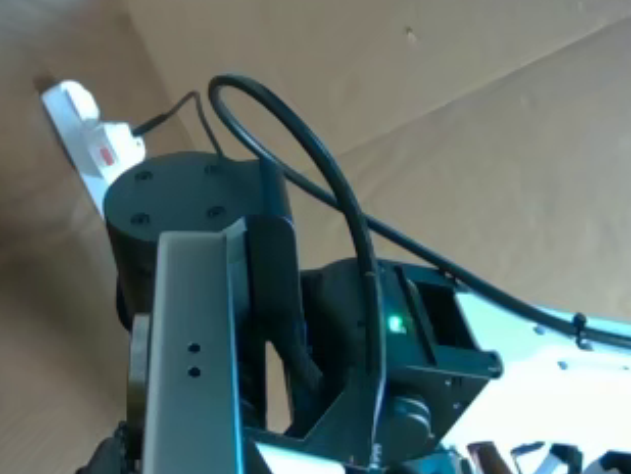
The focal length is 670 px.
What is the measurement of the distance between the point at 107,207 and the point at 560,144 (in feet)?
2.805

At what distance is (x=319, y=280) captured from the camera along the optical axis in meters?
0.305

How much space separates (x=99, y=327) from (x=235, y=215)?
0.357m

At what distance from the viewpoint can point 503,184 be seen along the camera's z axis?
3.261 feet

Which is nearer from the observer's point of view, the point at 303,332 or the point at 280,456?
the point at 280,456

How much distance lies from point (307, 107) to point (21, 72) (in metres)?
0.488

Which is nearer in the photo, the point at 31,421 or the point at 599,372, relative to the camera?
the point at 599,372

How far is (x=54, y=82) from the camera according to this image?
662mm

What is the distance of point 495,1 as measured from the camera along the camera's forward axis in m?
0.958

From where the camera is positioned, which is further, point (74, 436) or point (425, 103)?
point (425, 103)

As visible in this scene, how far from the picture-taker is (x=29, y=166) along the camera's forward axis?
54.4 centimetres

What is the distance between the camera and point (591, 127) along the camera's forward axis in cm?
97.0

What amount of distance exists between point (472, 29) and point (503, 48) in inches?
1.90

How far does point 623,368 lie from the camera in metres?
0.316

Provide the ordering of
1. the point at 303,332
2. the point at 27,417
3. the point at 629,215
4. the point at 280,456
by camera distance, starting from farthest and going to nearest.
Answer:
the point at 629,215
the point at 27,417
the point at 303,332
the point at 280,456

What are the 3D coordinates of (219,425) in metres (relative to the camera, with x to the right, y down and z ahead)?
(-0.011, 0.022, 0.078)

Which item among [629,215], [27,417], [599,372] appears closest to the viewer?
[599,372]

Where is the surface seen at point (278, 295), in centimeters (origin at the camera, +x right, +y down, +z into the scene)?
(-1.4, 2.1, 24.7)

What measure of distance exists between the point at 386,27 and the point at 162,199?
80.9 cm

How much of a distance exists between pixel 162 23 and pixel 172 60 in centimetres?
6.0

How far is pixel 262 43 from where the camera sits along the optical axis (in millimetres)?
1006

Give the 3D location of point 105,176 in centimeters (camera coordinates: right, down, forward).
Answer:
(-20.4, -5.9, 62.0)

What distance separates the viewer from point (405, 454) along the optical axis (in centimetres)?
27.4
